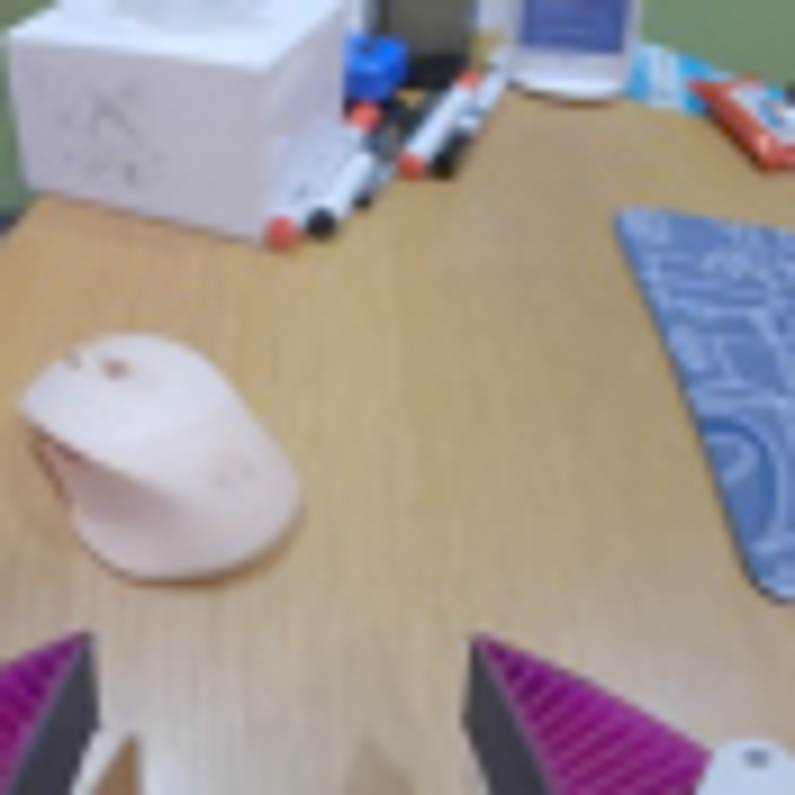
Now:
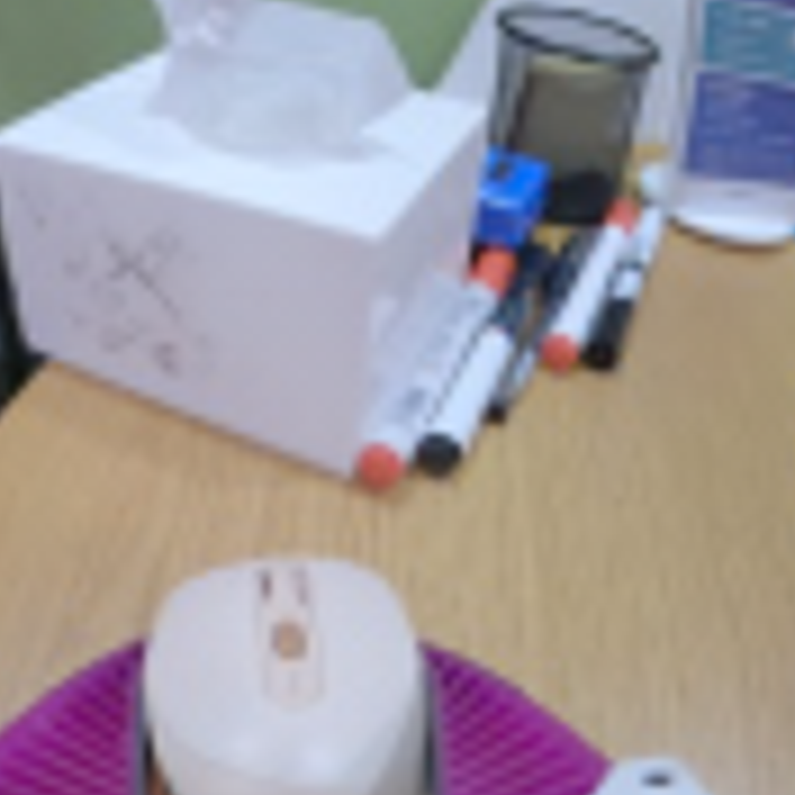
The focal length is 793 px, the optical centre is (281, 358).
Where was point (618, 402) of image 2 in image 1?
[459, 197]
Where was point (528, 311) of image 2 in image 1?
[390, 140]
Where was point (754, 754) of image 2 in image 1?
[561, 401]
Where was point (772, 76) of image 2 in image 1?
out of view
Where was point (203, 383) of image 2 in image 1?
[157, 190]
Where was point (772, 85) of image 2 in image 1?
out of view
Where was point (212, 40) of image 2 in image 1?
out of view
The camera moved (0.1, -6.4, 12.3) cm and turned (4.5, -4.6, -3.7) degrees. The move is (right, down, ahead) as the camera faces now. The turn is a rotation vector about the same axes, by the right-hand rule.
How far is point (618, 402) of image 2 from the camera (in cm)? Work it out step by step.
Same point in image 1: (459, 197)
Lens distortion: too large to triangulate
Depth by eye ≈ 29.3 cm
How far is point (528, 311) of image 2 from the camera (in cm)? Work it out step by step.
Same point in image 1: (390, 140)
Lens distortion: too large to triangulate
Depth by eye ≈ 31.1 cm
